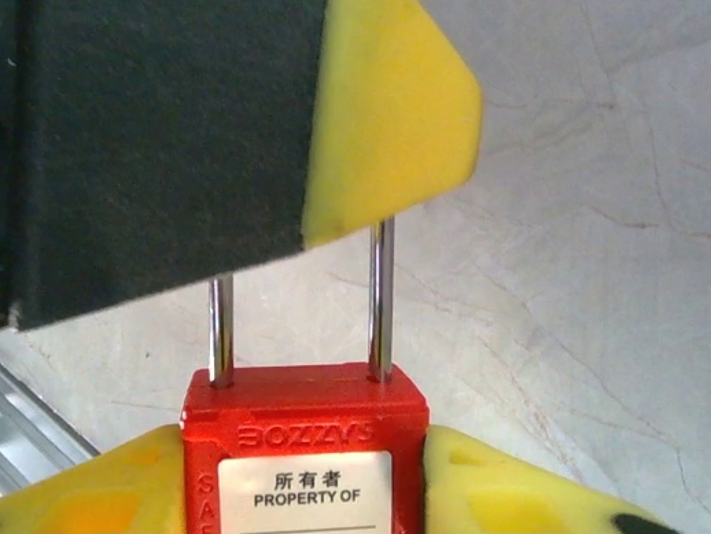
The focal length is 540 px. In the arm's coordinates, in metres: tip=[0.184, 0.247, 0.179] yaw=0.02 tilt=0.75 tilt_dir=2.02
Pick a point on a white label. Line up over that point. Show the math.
White label: at (304, 519)
Spot straight below the gripper: (301, 460)
Error right in the picture: about 0.003 m
Error up in the picture: about -0.008 m
Picture right, in the arm's axes = (cos(yaw), sin(yaw)) = (cos(0.02), sin(0.02)) = (1.000, 0.020)
Picture up, in the arm's axes = (-sin(yaw), cos(yaw)) = (-0.020, 1.000)
Move = error right * picture right + error up * picture up = 0.003 * (1.000, 0.020) + (-0.008) * (-0.020, 1.000) = (0.003, -0.008) m
New position = tip + move = (0.184, 0.247) + (0.003, -0.008) = (0.187, 0.239) m
Distance to move = sqrt(0.003^2 + (-0.008)^2) = 0.009 m
Lined up already (within 0.02 m)? 0.009 < 0.02, so yes
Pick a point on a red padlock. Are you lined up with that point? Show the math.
Red padlock: at (304, 475)
Spot straight below the gripper: (301, 460)
Error right in the picture: about 0.003 m
Error up in the picture: about -0.001 m
Picture right, in the arm's axes = (cos(yaw), sin(yaw)) = (cos(0.02), sin(0.02)) = (1.000, 0.020)
Picture up, in the arm's axes = (-sin(yaw), cos(yaw)) = (-0.020, 1.000)
Move = error right * picture right + error up * picture up = 0.003 * (1.000, 0.020) + (-0.001) * (-0.020, 1.000) = (0.003, -0.001) m
New position = tip + move = (0.184, 0.247) + (0.003, -0.001) = (0.187, 0.246) m
Distance to move = sqrt(0.003^2 + (-0.001)^2) = 0.003 m
Lined up (within 0.02 m)? 0.003 < 0.02, so yes
